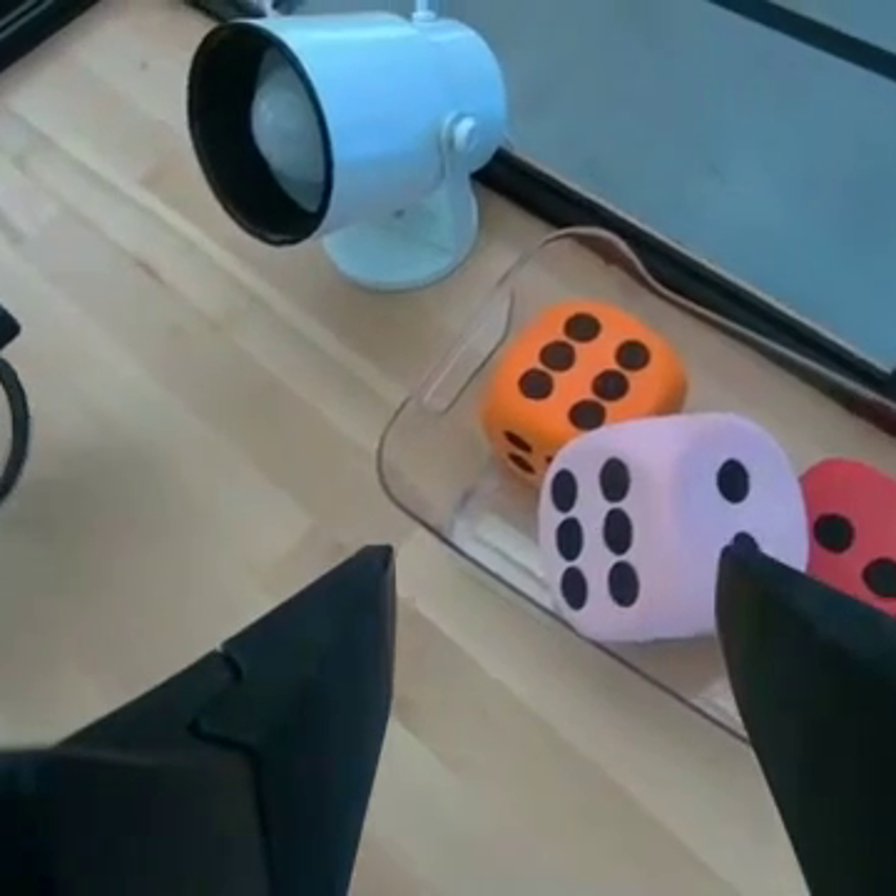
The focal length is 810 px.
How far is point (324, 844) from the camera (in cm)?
7.5
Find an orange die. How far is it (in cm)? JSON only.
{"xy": [586, 382], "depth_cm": 38.6}
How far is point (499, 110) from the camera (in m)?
0.460
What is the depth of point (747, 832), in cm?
37.6
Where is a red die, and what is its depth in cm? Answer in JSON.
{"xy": [882, 541], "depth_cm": 34.5}
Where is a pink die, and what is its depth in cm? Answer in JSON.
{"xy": [663, 523], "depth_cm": 28.7}
